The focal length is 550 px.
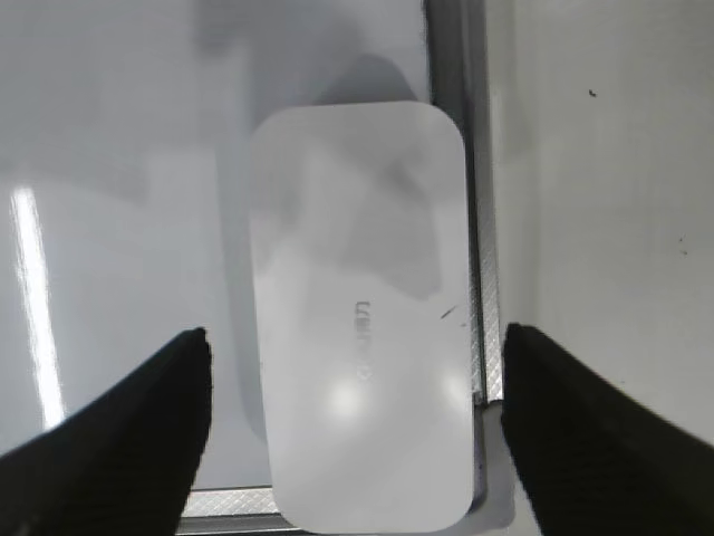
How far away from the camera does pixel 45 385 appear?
192 mm

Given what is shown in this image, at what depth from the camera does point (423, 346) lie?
0.501 feet

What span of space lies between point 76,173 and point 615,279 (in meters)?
0.184

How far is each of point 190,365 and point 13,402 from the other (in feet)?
0.421

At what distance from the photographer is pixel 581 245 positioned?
187 mm

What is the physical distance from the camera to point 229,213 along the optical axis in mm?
180

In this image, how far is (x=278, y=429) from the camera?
0.160 metres

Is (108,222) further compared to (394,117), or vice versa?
(108,222)

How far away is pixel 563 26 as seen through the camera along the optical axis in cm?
17.6

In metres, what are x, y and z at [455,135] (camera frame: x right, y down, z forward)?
(0.026, -0.030, 0.149)

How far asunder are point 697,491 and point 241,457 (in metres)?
0.161

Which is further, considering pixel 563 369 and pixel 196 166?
pixel 196 166

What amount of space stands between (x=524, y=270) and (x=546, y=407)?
99 millimetres

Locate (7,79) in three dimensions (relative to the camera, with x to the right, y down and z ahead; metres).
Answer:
(-0.112, -0.053, 0.176)

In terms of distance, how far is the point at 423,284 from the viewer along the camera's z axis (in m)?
0.150

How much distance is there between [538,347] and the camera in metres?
0.103

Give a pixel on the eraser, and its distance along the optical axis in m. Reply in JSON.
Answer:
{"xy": [357, 324], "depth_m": 0.152}

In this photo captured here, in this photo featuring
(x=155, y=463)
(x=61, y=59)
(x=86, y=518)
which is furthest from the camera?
(x=61, y=59)
